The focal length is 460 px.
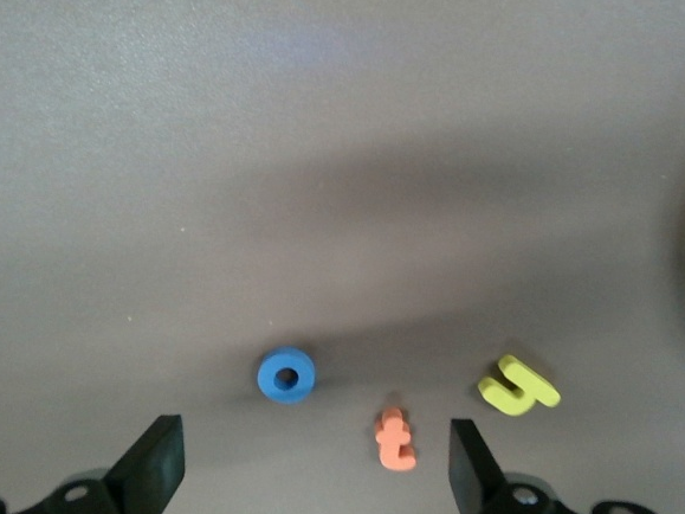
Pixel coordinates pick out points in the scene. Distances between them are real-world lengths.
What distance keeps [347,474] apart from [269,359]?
78 mm

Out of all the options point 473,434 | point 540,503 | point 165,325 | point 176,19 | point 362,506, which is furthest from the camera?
point 362,506

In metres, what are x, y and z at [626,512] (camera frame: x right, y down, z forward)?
(0.060, 0.054, 0.094)

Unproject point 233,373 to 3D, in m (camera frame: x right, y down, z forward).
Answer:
(-0.050, 0.053, 0.209)

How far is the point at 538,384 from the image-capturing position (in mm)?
208

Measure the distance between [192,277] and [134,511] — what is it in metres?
0.10

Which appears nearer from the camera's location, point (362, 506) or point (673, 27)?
point (673, 27)

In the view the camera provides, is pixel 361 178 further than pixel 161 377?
No

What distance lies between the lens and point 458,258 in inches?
7.74

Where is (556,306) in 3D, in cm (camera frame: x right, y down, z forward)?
(9.7, 2.2, 20.4)

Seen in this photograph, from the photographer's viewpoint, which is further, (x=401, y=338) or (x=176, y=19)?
(x=401, y=338)

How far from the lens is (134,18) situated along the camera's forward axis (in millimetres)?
166

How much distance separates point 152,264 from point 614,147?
19.7 centimetres

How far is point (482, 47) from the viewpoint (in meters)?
0.17

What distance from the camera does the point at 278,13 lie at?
0.17 metres

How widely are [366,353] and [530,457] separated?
0.10 metres

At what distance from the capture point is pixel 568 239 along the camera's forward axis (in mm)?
195

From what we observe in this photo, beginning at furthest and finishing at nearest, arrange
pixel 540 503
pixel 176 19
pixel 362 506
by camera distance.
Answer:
1. pixel 362 506
2. pixel 176 19
3. pixel 540 503

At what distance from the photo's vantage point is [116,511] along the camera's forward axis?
0.337 feet

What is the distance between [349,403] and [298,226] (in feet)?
0.29

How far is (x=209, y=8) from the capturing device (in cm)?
16.6

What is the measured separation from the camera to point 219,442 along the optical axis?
21.9 centimetres

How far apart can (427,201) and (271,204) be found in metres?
0.06
